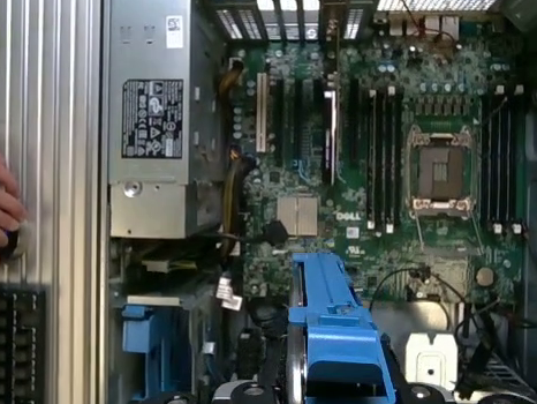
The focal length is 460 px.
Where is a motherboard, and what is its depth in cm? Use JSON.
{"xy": [385, 141], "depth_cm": 50.0}
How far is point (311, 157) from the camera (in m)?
0.51
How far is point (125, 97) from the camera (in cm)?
36.9
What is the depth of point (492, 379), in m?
0.45
